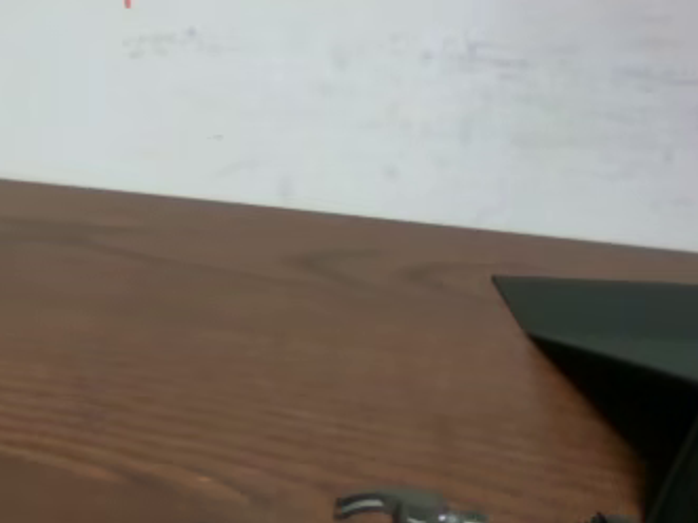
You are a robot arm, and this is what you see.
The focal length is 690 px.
measured depth of point 479,260 (mm): 577
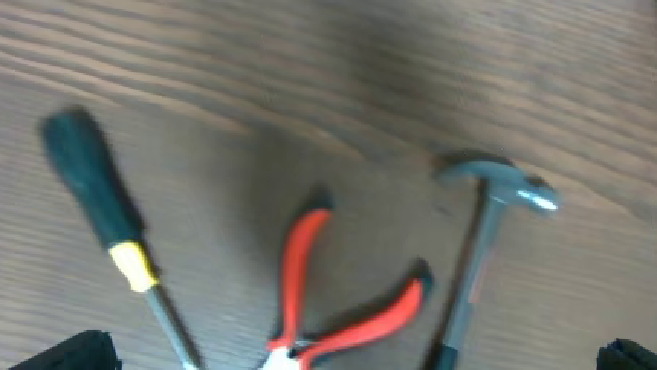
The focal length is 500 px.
measured depth of point 387,153 (mm): 279
